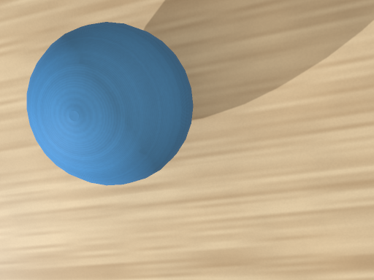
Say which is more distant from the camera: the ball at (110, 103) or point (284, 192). Point (284, 192), I'd say.
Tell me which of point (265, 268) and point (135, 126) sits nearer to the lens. The closer one is point (135, 126).
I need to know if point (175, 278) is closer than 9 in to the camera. Yep.
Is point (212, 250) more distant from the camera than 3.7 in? Yep.
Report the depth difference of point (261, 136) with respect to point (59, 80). Depth difference is 1.8 in.
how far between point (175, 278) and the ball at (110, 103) Somewhere around 4.1 in.
